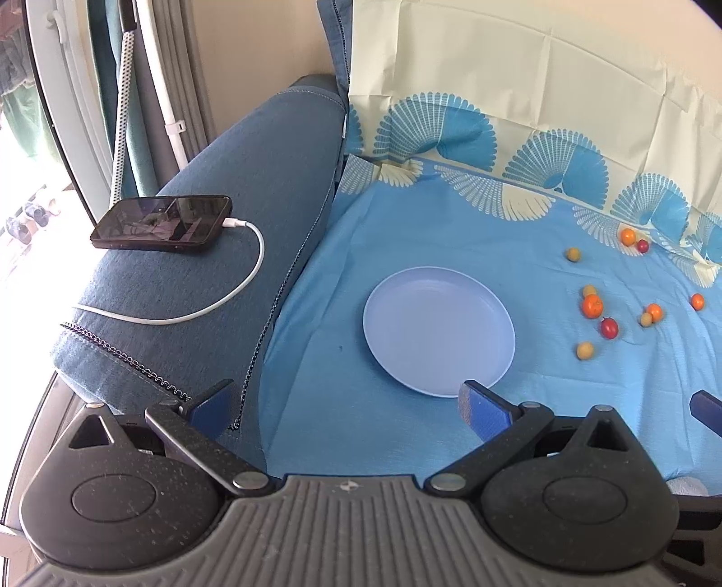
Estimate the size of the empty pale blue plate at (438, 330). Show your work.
Real size: about 19.4 cm
Edges: (372, 290), (505, 373)
Size in pixels = sqrt((505 - 372)^2 + (373 - 290)^2) = 157 px
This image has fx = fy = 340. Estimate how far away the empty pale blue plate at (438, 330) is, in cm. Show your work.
Distance = focal length * real size / size in pixels = 340 * 19.4 / 157 = 42.0 cm
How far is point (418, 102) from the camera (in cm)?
55.7
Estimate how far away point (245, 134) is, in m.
0.44
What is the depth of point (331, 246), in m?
0.49
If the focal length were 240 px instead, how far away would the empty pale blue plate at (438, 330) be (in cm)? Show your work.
Distance = focal length * real size / size in pixels = 240 * 19.4 / 157 = 29.7 cm
